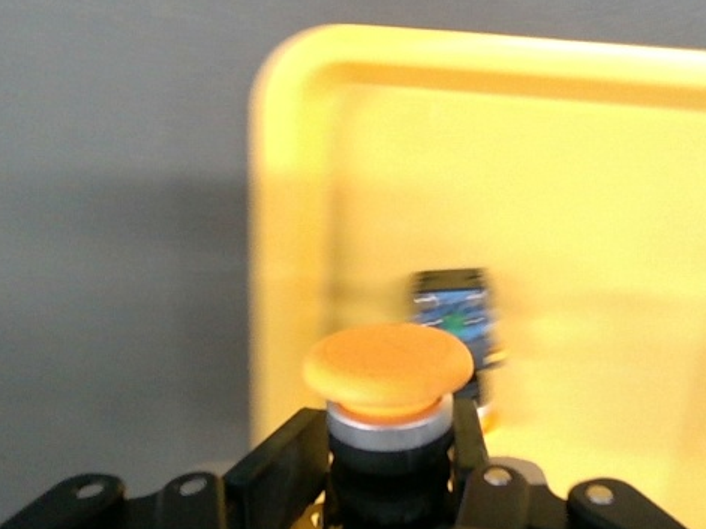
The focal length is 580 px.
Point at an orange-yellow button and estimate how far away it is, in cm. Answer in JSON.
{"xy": [385, 372], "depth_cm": 13.0}
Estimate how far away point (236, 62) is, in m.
0.263
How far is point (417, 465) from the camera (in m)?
0.128
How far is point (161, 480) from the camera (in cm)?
32.8
